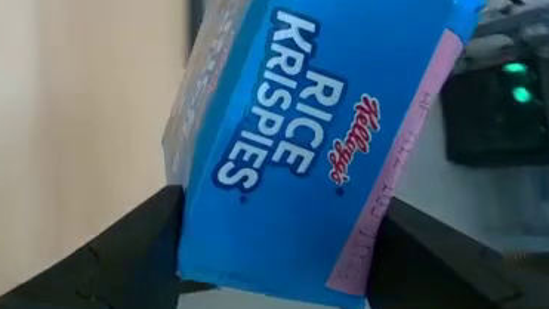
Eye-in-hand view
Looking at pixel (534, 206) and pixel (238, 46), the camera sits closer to pixel (238, 46).
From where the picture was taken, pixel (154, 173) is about 0.310 meters away.
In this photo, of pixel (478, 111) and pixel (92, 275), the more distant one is pixel (478, 111).
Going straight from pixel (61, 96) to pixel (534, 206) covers 3.083 meters.
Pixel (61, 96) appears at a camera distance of 0.270 meters.
